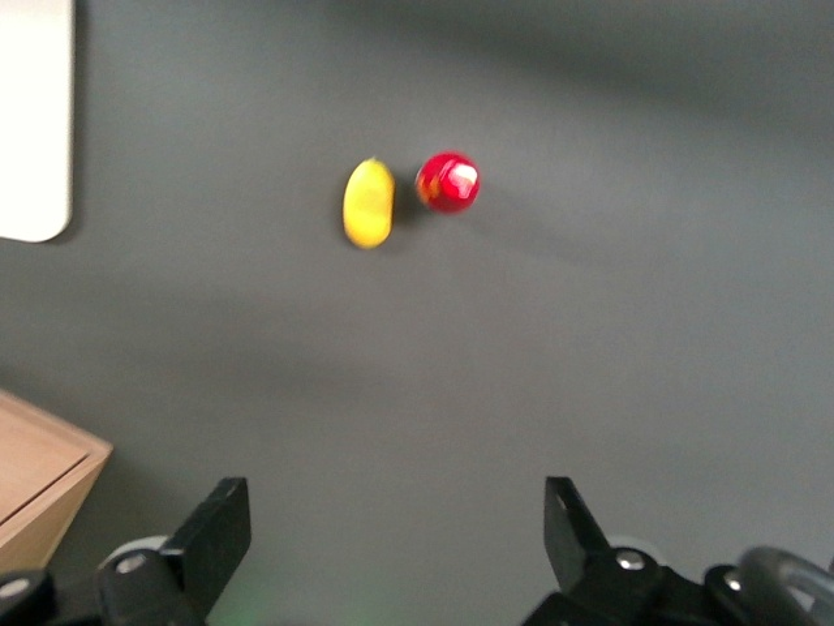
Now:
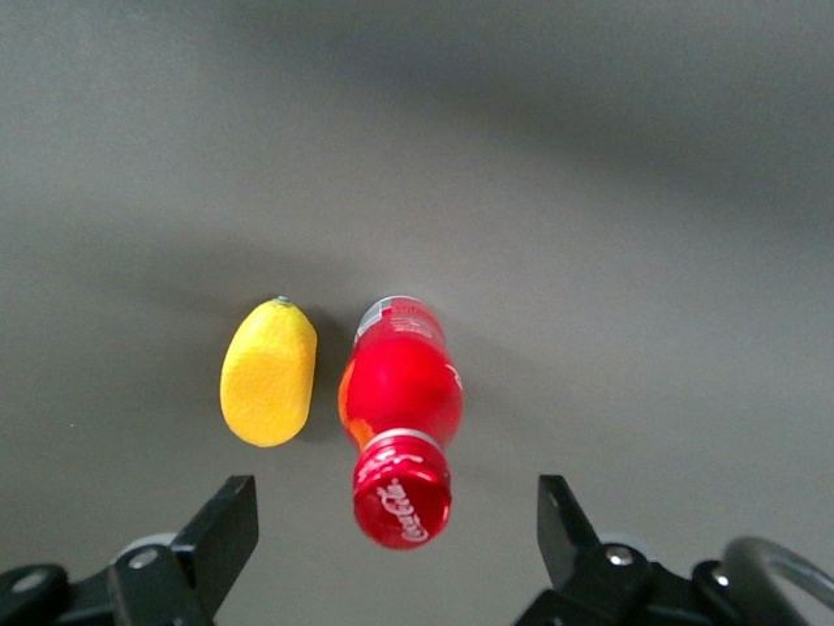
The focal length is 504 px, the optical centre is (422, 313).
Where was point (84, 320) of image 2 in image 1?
[254, 185]
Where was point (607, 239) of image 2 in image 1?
[554, 121]
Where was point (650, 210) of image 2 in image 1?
[578, 102]
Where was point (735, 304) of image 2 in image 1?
[636, 158]
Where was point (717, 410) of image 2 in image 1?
[631, 227]
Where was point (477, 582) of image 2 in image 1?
[490, 345]
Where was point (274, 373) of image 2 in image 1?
[369, 199]
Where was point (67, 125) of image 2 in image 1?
[245, 71]
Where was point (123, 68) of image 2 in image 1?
[275, 36]
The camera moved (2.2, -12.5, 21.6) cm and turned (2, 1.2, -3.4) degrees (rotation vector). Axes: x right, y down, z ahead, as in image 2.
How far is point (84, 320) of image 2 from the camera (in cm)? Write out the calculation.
Match in image 1: (254, 185)
Lens distortion: small
With the camera's turn undone = (254, 185) rotated by (-2, -1.2, 3.4) degrees = (251, 193)
Disparity in x = 251 − 84 = 167 px
Pixels from centre = 251 − 422 = -171 px
Depth = (focal length × move right − pixels from centre × move ahead) / disparity = (504 × 2.2 − (-171) × 21.6) / 167 = (1108.8 − (-3693.6)) / 167 = 4802.4 / 167 = 28.8 cm
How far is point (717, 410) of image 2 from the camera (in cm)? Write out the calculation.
Match in image 1: (631, 227)
Lens distortion: small
With the camera's turn undone = (631, 227) rotated by (-2, -1.2, 3.4) degrees = (622, 258)
Disparity in y = 258 − 410 = -152 px
Pixels from centre = 258 − 313 = -55 px
Depth = (focal length × move down − pixels from centre × move ahead) / disparity = (504 × (-12.5) − (-55) × 21.6) / (-152) = (-6300 − (-1188)) / (-152) = -5112 / (-152) = 33.6 cm
